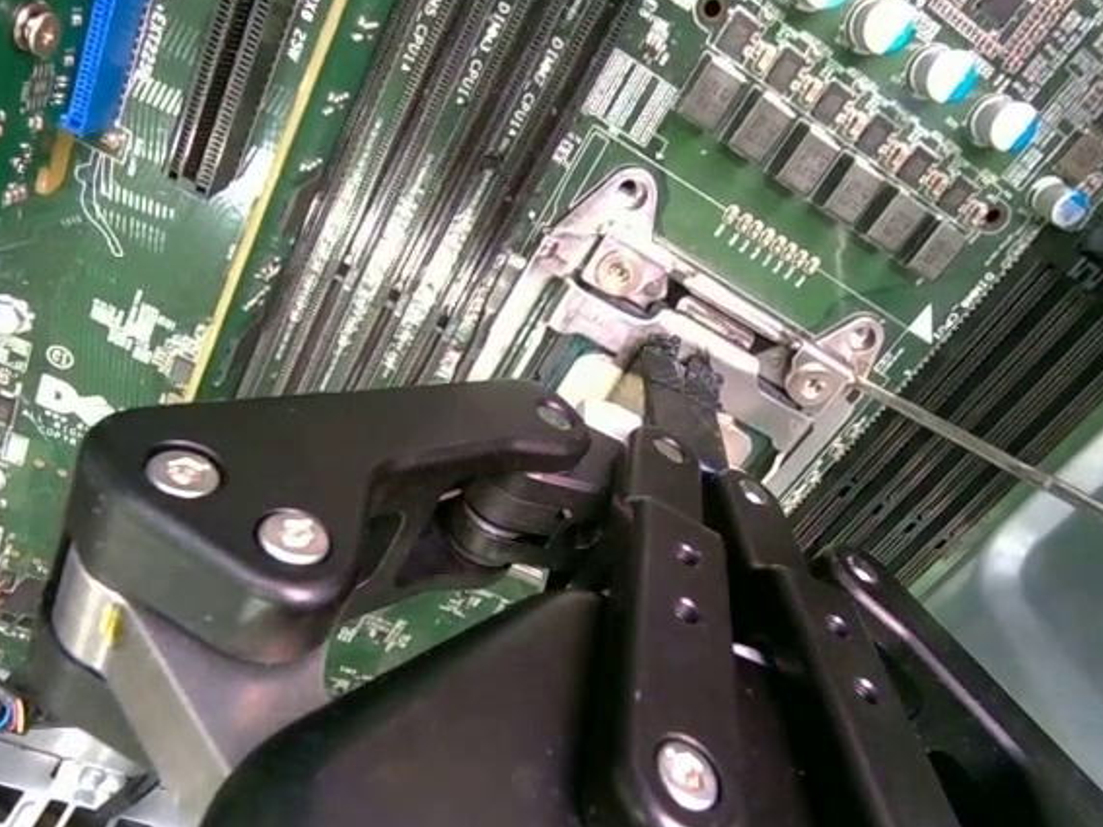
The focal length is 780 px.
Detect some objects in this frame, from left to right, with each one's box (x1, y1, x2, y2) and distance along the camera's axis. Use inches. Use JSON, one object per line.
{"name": "blue-marked silver capacitor", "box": [907, 43, 978, 103], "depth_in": 4.9}
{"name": "blue-marked silver capacitor", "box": [969, 93, 1041, 154], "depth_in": 5.1}
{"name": "blue-marked silver capacitor", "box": [1029, 175, 1093, 232], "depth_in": 5.4}

